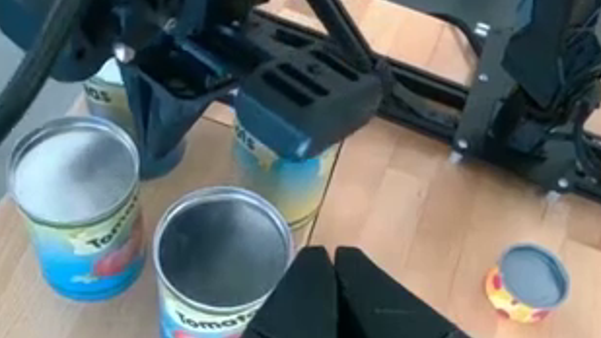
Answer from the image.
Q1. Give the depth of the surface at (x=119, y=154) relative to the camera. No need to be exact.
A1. 32 cm.

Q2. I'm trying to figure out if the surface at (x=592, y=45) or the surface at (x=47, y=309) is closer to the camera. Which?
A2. The surface at (x=47, y=309).

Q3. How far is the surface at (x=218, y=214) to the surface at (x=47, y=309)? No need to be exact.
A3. 14 cm.

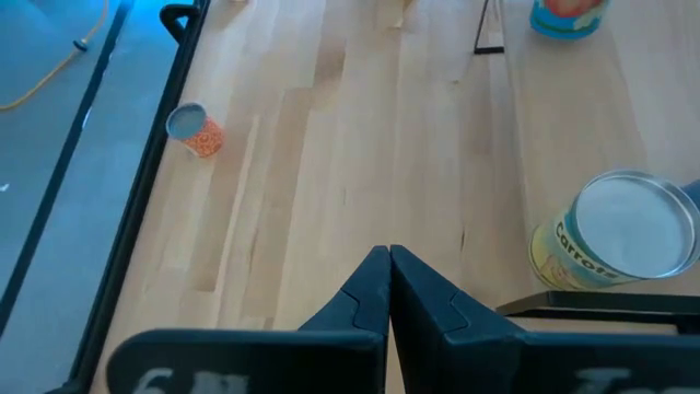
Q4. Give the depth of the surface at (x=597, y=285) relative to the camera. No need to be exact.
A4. 24 cm.

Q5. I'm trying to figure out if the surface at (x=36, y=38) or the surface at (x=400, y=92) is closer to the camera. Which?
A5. The surface at (x=400, y=92).

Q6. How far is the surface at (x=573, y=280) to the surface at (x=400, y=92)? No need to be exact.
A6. 39 cm.

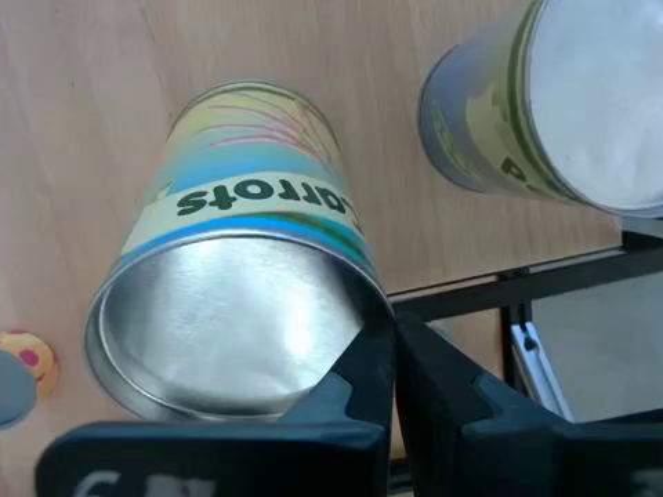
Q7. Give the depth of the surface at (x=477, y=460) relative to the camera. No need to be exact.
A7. 5 cm.

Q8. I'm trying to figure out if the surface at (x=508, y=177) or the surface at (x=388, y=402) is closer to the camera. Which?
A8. The surface at (x=388, y=402).

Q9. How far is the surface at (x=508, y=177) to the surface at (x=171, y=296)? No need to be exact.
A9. 10 cm.

